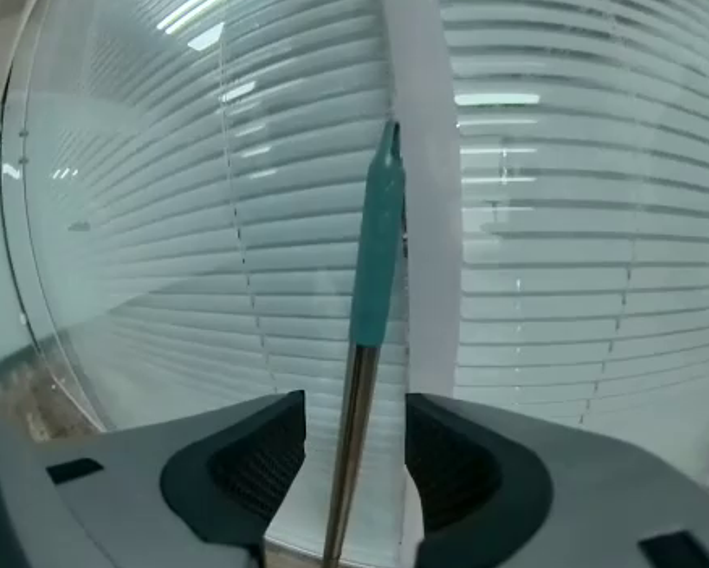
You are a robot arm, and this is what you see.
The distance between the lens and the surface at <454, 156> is 13.9 centimeters.
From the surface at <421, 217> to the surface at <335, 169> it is 7.0 centimeters.
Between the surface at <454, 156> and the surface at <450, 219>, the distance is 4.1 centimeters.
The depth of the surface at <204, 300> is 23.8 centimeters.
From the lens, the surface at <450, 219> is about 15.3 centimeters away.
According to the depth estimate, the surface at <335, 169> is 16.3 centimeters from the camera.
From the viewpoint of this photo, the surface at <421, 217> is 15.8 centimeters away.
